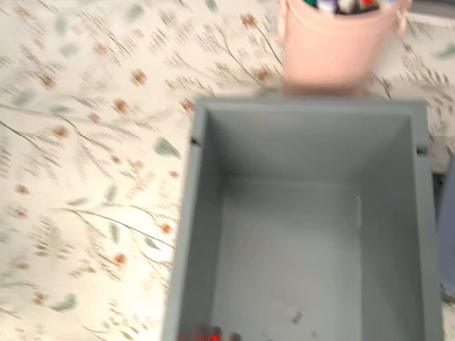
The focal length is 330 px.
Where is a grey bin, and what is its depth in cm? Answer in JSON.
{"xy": [306, 259], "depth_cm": 30.4}
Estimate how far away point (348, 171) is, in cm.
29.9
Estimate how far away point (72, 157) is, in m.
0.37
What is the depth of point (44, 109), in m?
0.40
